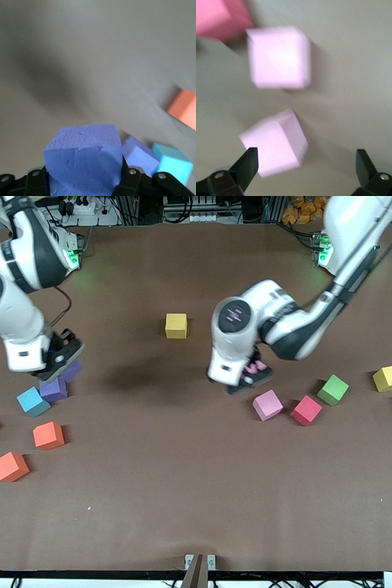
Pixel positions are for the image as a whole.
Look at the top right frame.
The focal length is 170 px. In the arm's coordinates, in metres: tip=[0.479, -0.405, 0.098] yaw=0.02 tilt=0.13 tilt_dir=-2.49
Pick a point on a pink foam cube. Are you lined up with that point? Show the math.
Pink foam cube: pixel (274, 143)
Spot straight below the gripper: (318, 122)
Offset right in the picture ≈ -0.051 m
Offset up in the picture ≈ -0.008 m
Picture right, in the arm's axes = (cos(yaw), sin(yaw)) = (cos(0.02), sin(0.02)) = (1.000, 0.020)
Picture up, in the arm's axes = (-sin(yaw), cos(yaw)) = (-0.020, 1.000)
Move = offset right × picture right + offset up × picture up = -0.051 × (1.000, 0.020) + (-0.008) × (-0.020, 1.000) = (-0.051, -0.009) m
New position = tip + move = (0.479, -0.405) + (-0.051, -0.009) = (0.428, -0.414) m
Length of the move = √((-0.051)² + (-0.009)²) = 0.052 m
Lined up (within 0.02 m)? 0.052 ≥ 0.02, so no
